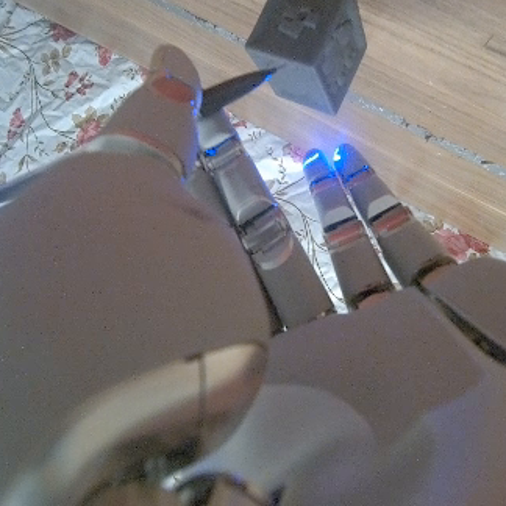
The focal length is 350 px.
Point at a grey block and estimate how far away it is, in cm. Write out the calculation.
Pixel: (306, 42)
Endpoints: (261, 14), (360, 61)
Apparent size = √((360 - 261)² + (61 - 14)²) = 110 px
Real size ≈ 7.2 cm
Depth = focal length · real size / apparent size = 350 · 7.2 / 110 = 22.9 cm
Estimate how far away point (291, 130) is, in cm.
53.1
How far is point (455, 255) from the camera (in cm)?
57.7
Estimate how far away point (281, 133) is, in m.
0.568
